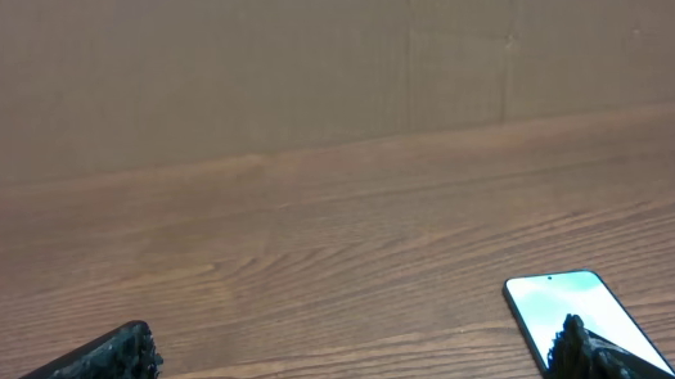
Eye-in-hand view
Camera-to-spot at pixel x=401, y=366 range? Roughly is fine.
=> 11 inches.
i need the depth for the spot at pixel x=608, y=375
Roughly is fine.
=> 3 inches.
Tell me how far into the scene the spot at pixel x=266, y=251 sits, measured from the camera. Roughly is fine.
=> 16 inches.
From this vantage point, how far off is the spot at pixel x=583, y=31? Roughly is fine.
=> 23 inches.
Is it more than 7 inches from the camera to the spot at pixel x=143, y=373?
=> No.
What is the direct line distance between the spot at pixel x=608, y=375 and the spot at pixel x=583, y=31? Roughly is fine.
=> 25 inches.
How far away does the spot at pixel x=496, y=43 sit from the point where this was shot? Roughly is fine.
=> 23 inches.
What's the spatial distance between the spot at pixel x=266, y=251 and the spot at pixel x=143, y=373? Roughly is fine.
=> 13 inches.
